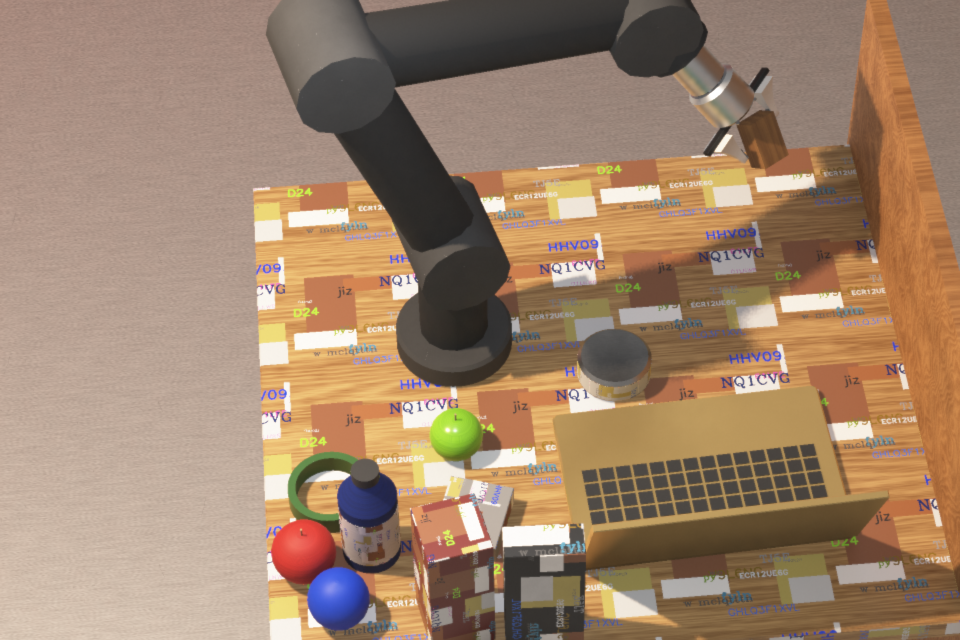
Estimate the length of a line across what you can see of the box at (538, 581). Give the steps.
True span ~ 8.3 cm
Opposite edges: (503, 582), (584, 581)
Span in the image = sqrt((584 - 503)**2 + (582 - 581)**2) = 81 px
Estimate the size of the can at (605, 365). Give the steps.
True span ~ 8.4 cm
Opposite edges: (577, 365), (651, 365)
Span in the image = 651 - 577 = 74 px
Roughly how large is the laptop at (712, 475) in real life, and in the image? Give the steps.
True span ~ 30.6 cm
Opposite edges: (565, 493), (836, 460)
Span in the image = sqrt((836 - 565)**2 + (493 - 460)**2) = 273 px
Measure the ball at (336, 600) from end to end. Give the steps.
True span ~ 6.6 cm
Opposite edges: (316, 621), (360, 576)
Span in the image = sqrt((360 - 316)**2 + (621 - 576)**2) = 63 px
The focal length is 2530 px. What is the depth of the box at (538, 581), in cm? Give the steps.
Distance from the camera = focal length * true span / span in the image = 2530 * 8.3 / 81 = 259.2 cm
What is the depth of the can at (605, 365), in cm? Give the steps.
Distance from the camera = focal length * true span / span in the image = 2530 * 8.4 / 74 = 287.2 cm
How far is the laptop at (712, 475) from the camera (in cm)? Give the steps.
Distance from the camera = focal length * true span / span in the image = 2530 * 30.6 / 273 = 283.6 cm
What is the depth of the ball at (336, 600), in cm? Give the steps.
Distance from the camera = focal length * true span / span in the image = 2530 * 6.6 / 63 = 265.0 cm
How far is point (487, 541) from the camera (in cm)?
256.4
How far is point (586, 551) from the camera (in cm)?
265.1
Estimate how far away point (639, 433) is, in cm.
285.0
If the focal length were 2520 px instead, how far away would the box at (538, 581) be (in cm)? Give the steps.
Distance from the camera = focal length * true span / span in the image = 2520 * 8.3 / 81 = 258.2 cm
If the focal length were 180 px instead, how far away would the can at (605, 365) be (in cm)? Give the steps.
Distance from the camera = focal length * true span / span in the image = 180 * 8.4 / 74 = 20.4 cm
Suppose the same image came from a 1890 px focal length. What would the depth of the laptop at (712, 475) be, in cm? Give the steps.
Distance from the camera = focal length * true span / span in the image = 1890 * 30.6 / 273 = 211.8 cm
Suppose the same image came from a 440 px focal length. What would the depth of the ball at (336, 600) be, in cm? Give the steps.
Distance from the camera = focal length * true span / span in the image = 440 * 6.6 / 63 = 46.1 cm
